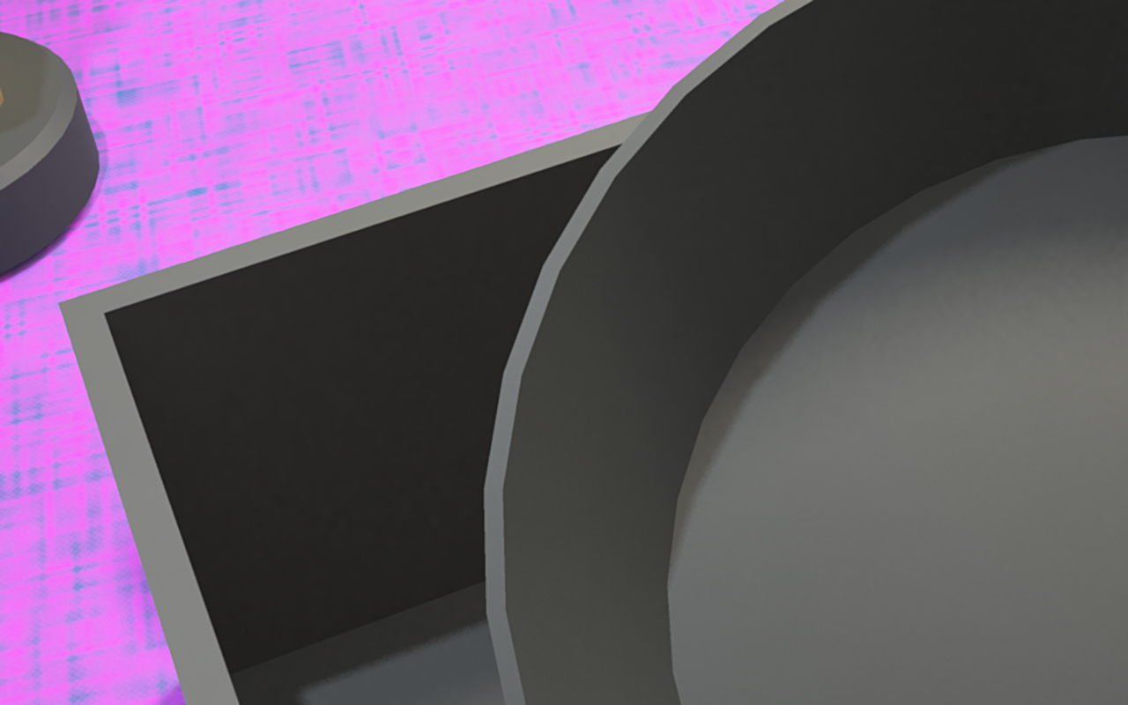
[request] The spot at (x=1010, y=351) — depth, in centimetres? Answer in JSON.
[reply] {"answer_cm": 37.5}
[request] Which is the far one, the spot at (x=214, y=108) or the spot at (x=231, y=347)? Answer in JSON.
[reply] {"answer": "spot at (x=214, y=108)"}
[request] Estimate how far from the lens the spot at (x=1116, y=267) is. Report lengths in centimetres. Answer in JSON.
[reply] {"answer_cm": 38.1}
